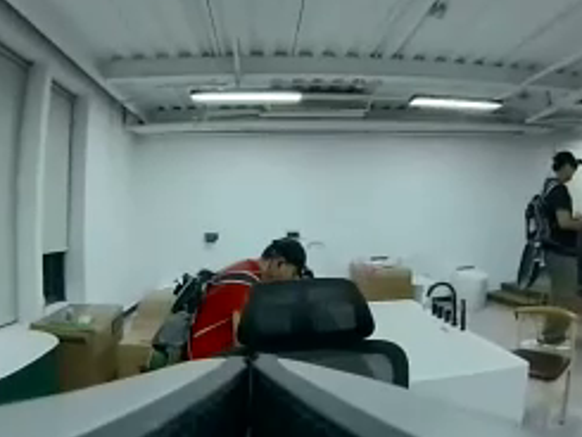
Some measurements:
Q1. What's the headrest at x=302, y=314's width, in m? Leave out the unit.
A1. 0.183

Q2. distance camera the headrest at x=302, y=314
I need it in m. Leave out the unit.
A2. 0.947

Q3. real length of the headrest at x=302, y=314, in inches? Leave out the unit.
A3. 13.4

